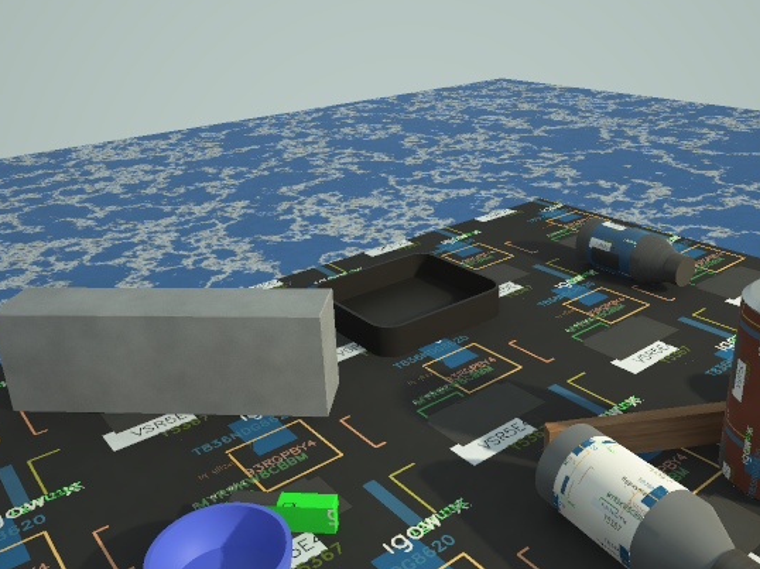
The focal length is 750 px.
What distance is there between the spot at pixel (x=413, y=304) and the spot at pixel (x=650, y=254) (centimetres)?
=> 22.8
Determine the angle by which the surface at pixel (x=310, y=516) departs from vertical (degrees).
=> 0
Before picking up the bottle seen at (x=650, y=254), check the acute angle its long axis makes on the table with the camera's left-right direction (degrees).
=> 55
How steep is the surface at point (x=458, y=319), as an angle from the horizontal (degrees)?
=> 90
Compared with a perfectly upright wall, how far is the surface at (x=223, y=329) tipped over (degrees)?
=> 0
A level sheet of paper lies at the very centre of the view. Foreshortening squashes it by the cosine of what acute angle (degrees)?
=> 67
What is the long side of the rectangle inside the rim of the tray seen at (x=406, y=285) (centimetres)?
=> 13.3
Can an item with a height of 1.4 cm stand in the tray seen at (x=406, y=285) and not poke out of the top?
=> yep
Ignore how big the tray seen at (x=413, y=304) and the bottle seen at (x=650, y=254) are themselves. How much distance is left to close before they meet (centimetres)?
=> 12.6
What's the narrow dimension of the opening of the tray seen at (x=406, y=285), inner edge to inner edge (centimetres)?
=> 11.6
